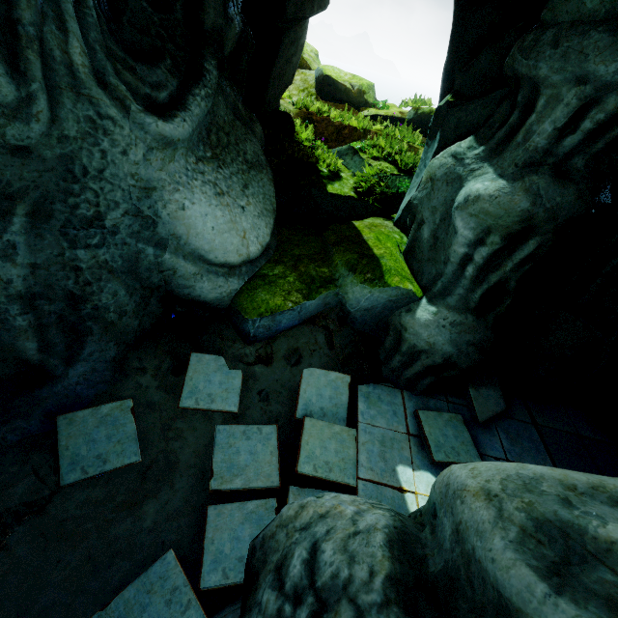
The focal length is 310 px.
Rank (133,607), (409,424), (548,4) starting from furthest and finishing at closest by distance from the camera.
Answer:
1. (409,424)
2. (548,4)
3. (133,607)

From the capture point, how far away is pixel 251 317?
163 inches

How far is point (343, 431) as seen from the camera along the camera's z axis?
4.38m

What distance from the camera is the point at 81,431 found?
11.9 ft

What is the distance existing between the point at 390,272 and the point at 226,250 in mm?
2365

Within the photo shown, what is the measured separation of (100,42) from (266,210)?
2.42m

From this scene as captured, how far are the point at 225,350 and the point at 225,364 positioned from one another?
0.21m

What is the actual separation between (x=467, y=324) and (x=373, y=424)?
2006 mm

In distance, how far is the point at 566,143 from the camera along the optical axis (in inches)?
135

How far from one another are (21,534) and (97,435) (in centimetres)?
100

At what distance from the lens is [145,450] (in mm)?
3811

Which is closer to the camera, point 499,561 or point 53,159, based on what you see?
point 499,561

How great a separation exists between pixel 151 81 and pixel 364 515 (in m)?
4.45

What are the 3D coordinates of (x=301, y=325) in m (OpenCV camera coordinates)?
(-0.11, 0.26, 4.70)

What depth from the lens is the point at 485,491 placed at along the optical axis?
4.24 feet

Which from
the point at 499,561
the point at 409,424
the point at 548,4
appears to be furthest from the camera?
the point at 409,424

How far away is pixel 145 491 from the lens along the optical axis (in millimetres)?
3559

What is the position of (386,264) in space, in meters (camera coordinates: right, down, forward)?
(1.18, -0.68, 4.68)

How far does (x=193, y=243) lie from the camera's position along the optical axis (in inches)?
149

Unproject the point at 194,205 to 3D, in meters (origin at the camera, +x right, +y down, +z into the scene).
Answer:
(-1.36, -1.23, 3.66)

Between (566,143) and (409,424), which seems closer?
(566,143)

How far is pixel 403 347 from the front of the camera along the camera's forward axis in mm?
4867
